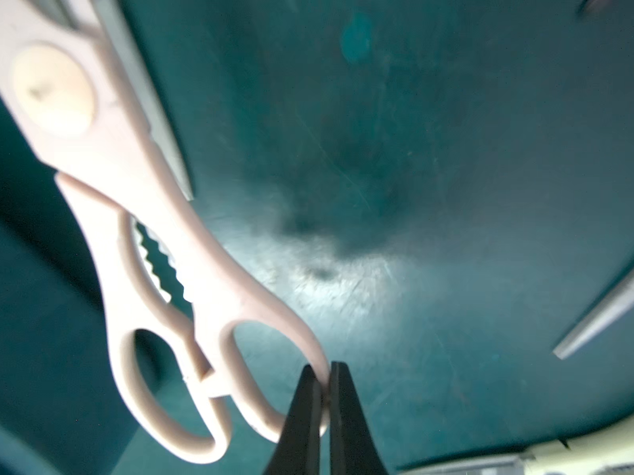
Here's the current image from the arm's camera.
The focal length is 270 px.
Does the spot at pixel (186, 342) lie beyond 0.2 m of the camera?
no
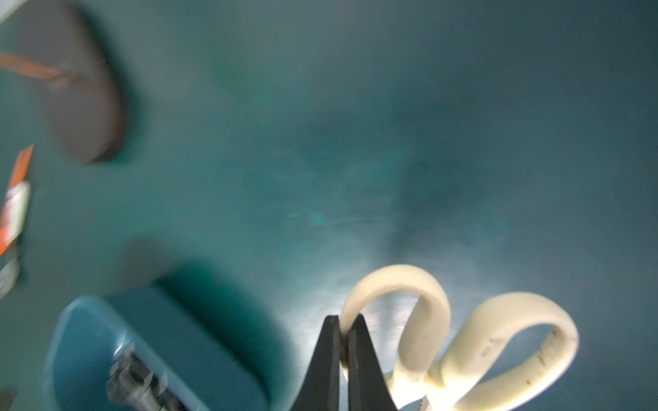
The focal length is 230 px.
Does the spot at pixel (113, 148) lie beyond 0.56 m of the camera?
no
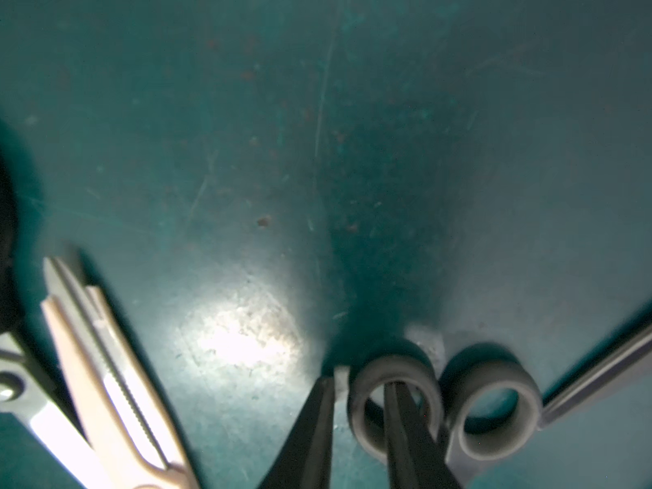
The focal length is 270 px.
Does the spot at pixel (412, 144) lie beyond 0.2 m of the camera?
no
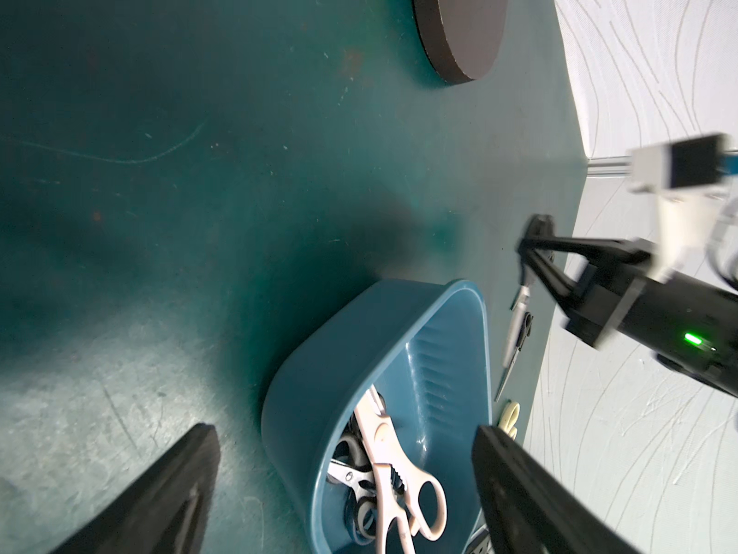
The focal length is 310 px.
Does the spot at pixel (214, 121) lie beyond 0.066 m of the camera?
yes
